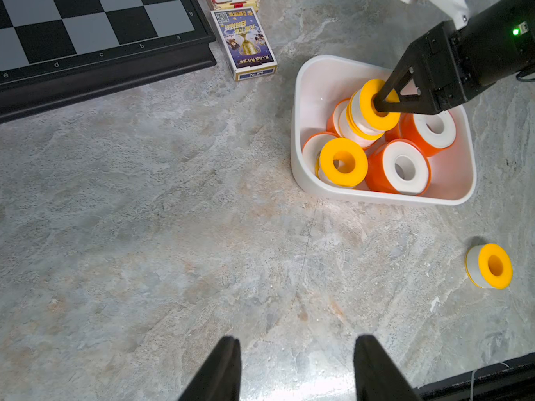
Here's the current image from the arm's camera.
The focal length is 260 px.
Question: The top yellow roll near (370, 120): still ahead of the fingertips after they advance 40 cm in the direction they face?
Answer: no

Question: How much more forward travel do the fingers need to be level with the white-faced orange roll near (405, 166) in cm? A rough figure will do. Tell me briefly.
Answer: About 26 cm, forward only.

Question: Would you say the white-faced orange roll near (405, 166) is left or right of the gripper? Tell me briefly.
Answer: From what I can see, right.

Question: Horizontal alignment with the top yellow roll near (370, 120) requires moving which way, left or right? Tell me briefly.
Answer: Right, as far as I can tell.

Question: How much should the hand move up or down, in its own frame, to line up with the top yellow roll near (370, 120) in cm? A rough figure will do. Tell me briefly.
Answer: Moving 2 cm up aligns it.

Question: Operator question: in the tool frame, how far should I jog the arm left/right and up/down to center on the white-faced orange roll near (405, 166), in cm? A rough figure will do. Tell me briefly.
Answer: Go 14 cm right and 3 cm down.

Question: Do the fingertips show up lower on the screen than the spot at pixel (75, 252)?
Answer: Yes.

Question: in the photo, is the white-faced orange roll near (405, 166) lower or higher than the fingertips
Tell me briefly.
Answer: The white-faced orange roll near (405, 166) is higher in the photo.

